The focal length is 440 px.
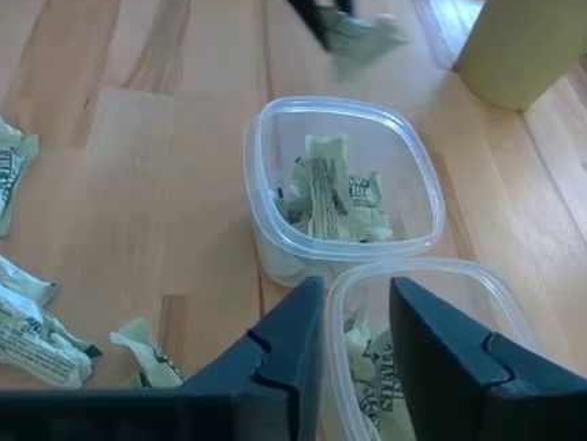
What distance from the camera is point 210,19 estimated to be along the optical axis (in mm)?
322

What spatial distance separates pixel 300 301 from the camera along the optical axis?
0.09 meters

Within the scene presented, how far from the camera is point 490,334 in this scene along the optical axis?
74 millimetres

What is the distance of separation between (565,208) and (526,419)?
30.4 centimetres

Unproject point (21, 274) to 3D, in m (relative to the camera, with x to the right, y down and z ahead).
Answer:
(-0.110, 0.022, 0.187)

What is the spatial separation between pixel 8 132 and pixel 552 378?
242 mm

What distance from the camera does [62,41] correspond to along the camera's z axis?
273 mm

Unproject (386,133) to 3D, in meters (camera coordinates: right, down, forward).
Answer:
(0.047, -0.044, 0.223)

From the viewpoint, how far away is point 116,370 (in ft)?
0.59

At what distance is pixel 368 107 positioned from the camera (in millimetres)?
221

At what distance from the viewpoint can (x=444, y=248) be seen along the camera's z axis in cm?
25.7

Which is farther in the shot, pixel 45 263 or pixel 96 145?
pixel 96 145

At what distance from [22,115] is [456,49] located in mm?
334

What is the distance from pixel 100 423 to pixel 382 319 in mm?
137

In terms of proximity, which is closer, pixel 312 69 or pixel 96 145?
pixel 96 145

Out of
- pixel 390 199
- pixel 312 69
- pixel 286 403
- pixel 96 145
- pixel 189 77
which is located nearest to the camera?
pixel 286 403

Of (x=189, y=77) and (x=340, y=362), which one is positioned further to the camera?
(x=189, y=77)

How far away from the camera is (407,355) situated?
3.60 inches

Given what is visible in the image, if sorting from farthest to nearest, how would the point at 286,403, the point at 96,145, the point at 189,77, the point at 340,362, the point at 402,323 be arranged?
the point at 189,77
the point at 96,145
the point at 340,362
the point at 402,323
the point at 286,403

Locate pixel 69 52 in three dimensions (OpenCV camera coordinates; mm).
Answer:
(-130, -98, 269)

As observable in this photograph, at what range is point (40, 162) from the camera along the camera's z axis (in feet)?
0.74

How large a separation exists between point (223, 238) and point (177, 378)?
0.245 feet

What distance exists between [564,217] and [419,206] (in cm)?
15.8
